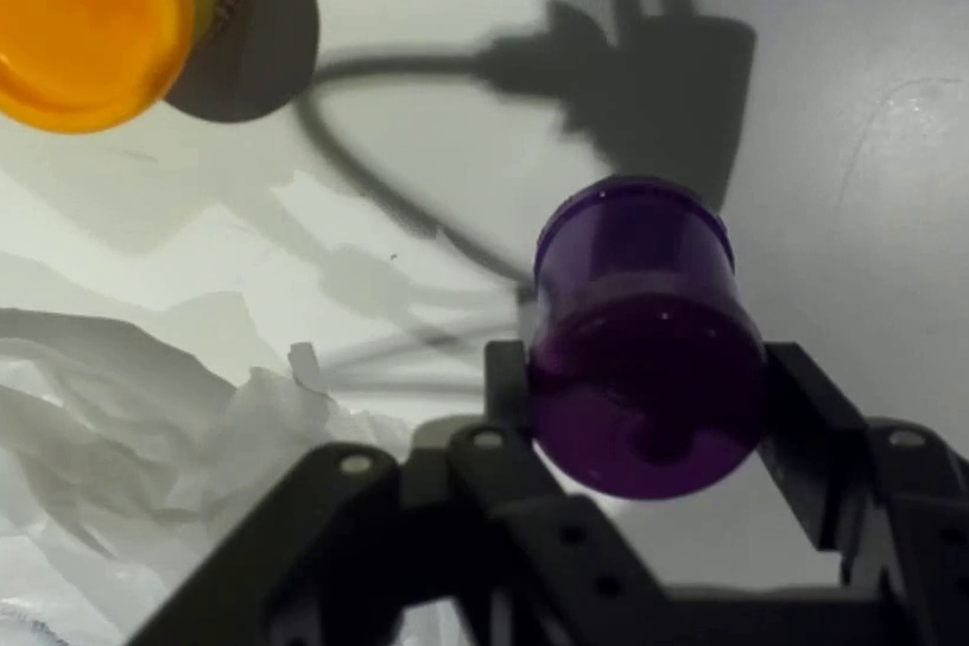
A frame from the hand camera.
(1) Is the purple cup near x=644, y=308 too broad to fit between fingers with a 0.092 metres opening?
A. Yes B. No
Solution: B
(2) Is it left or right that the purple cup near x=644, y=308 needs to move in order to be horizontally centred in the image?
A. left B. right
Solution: A
